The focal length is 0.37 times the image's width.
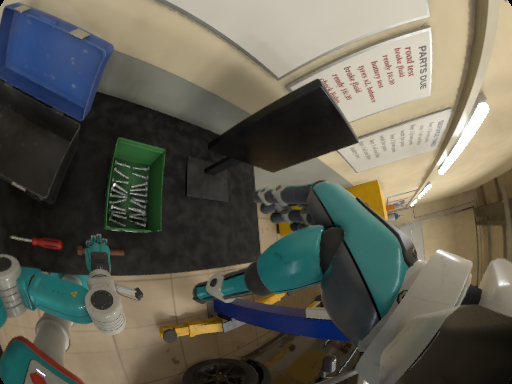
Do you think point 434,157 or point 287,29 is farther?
point 434,157

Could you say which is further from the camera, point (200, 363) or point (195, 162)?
point (200, 363)

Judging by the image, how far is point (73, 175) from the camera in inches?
14.52

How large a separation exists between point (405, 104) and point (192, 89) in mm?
929

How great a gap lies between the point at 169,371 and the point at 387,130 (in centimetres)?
248.9

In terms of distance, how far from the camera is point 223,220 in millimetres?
772

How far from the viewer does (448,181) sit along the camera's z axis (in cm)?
238.8

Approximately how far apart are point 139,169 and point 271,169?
0.457 meters

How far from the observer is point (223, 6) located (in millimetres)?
285

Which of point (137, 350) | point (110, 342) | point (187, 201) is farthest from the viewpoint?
point (137, 350)

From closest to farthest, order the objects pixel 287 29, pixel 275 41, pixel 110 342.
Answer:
1. pixel 287 29
2. pixel 275 41
3. pixel 110 342

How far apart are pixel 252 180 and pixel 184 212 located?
0.426 metres

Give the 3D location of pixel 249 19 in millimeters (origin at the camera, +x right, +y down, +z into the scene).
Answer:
(-16, -419, 329)

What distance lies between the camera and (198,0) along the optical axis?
25.8 cm

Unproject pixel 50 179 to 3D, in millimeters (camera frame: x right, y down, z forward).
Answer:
(-569, -35, 305)

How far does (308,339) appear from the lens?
164.2 centimetres

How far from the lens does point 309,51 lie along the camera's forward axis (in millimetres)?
432

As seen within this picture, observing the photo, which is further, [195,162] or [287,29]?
[195,162]

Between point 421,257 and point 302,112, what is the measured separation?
386.17 inches

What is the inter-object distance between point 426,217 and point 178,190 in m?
9.842

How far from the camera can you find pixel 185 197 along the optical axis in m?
0.662

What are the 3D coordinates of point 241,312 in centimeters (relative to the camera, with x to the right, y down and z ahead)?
(-12.2, 101.3, 138.1)

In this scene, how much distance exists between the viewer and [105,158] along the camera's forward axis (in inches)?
18.02
